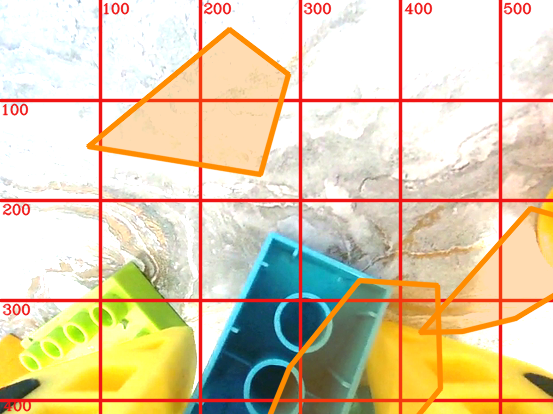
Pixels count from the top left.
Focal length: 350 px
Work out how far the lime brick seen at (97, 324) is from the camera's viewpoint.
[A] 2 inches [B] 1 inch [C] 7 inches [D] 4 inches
[D]
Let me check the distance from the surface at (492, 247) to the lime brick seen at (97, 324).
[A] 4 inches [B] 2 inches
[A]
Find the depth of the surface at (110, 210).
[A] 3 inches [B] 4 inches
[B]
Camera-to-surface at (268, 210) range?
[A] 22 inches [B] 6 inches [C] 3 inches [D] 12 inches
[C]
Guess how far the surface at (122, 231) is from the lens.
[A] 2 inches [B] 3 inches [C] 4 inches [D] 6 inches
[C]
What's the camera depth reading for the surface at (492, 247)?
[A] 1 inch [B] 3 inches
[B]
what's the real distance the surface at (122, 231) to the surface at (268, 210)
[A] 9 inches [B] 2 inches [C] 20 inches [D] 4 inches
[B]
